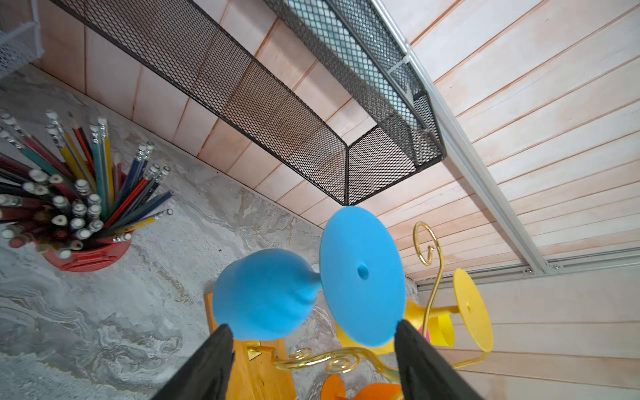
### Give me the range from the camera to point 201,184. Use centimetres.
Around 44.2 cm

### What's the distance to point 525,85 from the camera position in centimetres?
Around 31.5 cm

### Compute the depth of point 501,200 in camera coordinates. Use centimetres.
Around 43.5 cm

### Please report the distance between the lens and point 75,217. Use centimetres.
Around 18.1 cm

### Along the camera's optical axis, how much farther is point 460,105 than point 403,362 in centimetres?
Around 26.1 cm

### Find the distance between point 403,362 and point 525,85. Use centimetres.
Around 41.2 cm

